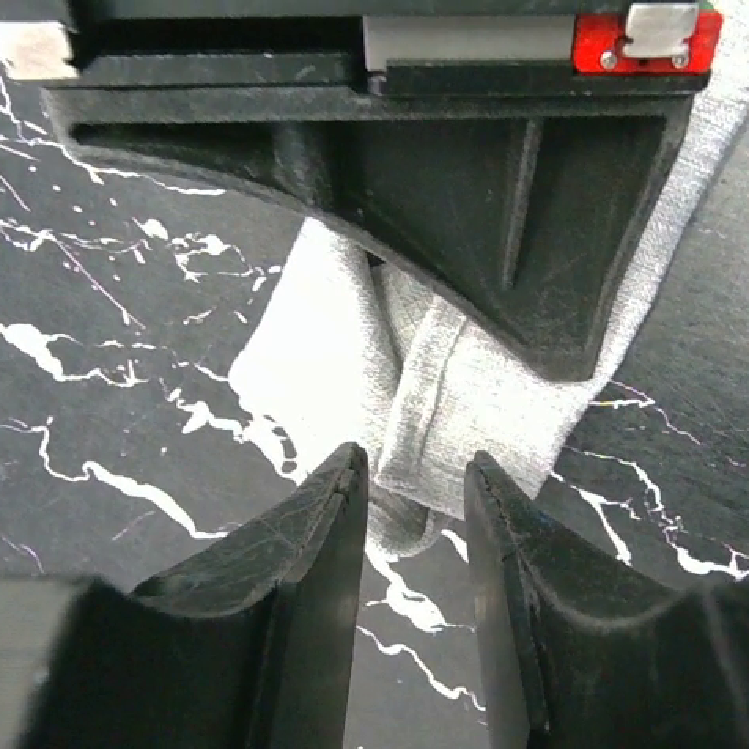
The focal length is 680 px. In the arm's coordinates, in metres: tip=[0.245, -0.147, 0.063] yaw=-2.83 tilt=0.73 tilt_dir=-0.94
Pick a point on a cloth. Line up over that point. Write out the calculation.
Cloth: at (368, 367)
Where the gripper would land: (451, 417)
Error right in the image ≈ -0.023 m
Error up in the image ≈ 0.014 m
Image right, in the arm's axes = (cos(yaw), sin(yaw)) = (cos(-2.83), sin(-2.83)) = (-0.952, -0.307)
Image up, in the arm's axes = (-sin(yaw), cos(yaw)) = (0.307, -0.952)
Move = error right × image right + error up × image up = -0.023 × (-0.952, -0.307) + 0.014 × (0.307, -0.952) = (0.026, -0.006) m
New position = tip + move = (0.245, -0.147) + (0.026, -0.006) = (0.271, -0.153) m
Distance to move = √(0.026² + (-0.006)²) = 0.027 m
Lined up before the move (within 0.02 m)? 0.027 ≥ 0.02, so no
